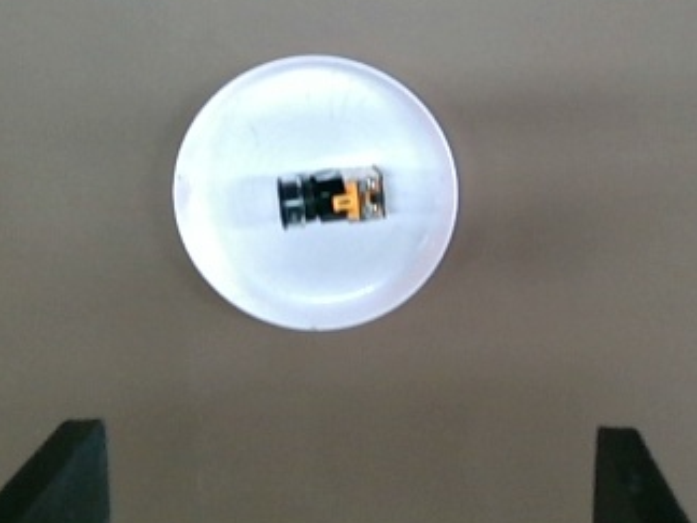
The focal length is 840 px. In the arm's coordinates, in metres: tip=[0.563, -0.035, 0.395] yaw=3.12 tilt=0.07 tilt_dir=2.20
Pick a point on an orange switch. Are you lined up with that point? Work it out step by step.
Orange switch: at (334, 196)
Spot straight below the gripper: (365, 130)
Error right in the picture ≈ -0.020 m
Error up in the picture ≈ -0.036 m
Picture right, in the arm's axes = (cos(yaw), sin(yaw)) = (cos(3.12), sin(3.12)) = (-1.000, 0.022)
Picture up, in the arm's axes = (-sin(yaw), cos(yaw)) = (-0.022, -1.000)
Move = error right * picture right + error up * picture up = -0.020 * (-1.000, 0.022) + (-0.036) * (-0.022, -1.000) = (0.021, 0.036) m
Target = tip + move = (0.563, -0.035) + (0.021, 0.036) = (0.584, 0.001) m
Distance to move = sqrt(0.021^2 + 0.036^2) = 0.042 m
Lined up (within 0.02 m)? 0.042 >= 0.02, so no
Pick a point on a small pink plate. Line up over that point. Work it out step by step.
Small pink plate: at (235, 252)
Spot straight below the gripper: (365, 130)
Error right in the picture ≈ -0.089 m
Error up in the picture ≈ -0.082 m
Picture right, in the arm's axes = (cos(yaw), sin(yaw)) = (cos(3.12), sin(3.12)) = (-1.000, 0.022)
Picture up, in the arm's axes = (-sin(yaw), cos(yaw)) = (-0.022, -1.000)
Move = error right * picture right + error up * picture up = -0.089 * (-1.000, 0.022) + (-0.082) * (-0.022, -1.000) = (0.091, 0.080) m
Target = tip + move = (0.563, -0.035) + (0.091, 0.080) = (0.654, 0.045) m
Distance to move = sqrt(0.091^2 + 0.080^2) = 0.121 m
Lined up to begin with (within 0.02 m)? 0.121 >= 0.02, so no
